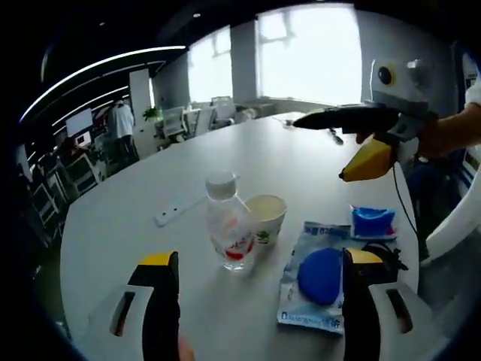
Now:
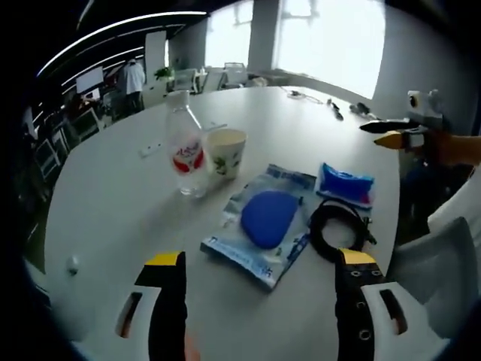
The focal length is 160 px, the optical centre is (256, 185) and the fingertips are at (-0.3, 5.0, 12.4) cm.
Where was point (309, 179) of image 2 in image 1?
[345, 229]
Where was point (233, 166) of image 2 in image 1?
[275, 235]
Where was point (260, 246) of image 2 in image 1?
[324, 305]
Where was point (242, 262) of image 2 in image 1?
[316, 325]
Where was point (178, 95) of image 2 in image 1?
[226, 184]
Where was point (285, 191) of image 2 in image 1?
[329, 246]
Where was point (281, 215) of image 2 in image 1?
[332, 271]
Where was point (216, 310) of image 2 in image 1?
out of view
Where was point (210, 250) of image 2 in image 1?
[284, 325]
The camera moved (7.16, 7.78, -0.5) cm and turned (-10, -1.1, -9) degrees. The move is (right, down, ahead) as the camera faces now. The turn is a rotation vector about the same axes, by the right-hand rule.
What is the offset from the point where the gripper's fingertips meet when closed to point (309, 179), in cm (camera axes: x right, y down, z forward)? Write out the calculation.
In image 1: (345, 229)
Lens distortion: too large to triangulate
Depth by eye ≈ 28.9 cm
Right of the camera ≈ 10.0 cm
Down from the camera ≈ -1.2 cm
Offset = (right, down, depth) − fingertips = (10.0, -1.2, 28.9) − (-0.3, 5.0, 12.4) = (10.3, -6.2, 16.5) cm
Would closing now pinch that exact spot? no
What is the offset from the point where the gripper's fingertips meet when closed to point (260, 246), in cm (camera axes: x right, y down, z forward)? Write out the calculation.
In image 1: (324, 305)
Lens distortion: too large to triangulate
Depth by eye ≈ 20.5 cm
Right of the camera ≈ 0.6 cm
Down from the camera ≈ 8.2 cm
Offset = (right, down, depth) − fingertips = (0.6, 8.2, 20.5) − (-0.3, 5.0, 12.4) = (0.9, 3.2, 8.1) cm
Would closing now pinch that exact spot? no
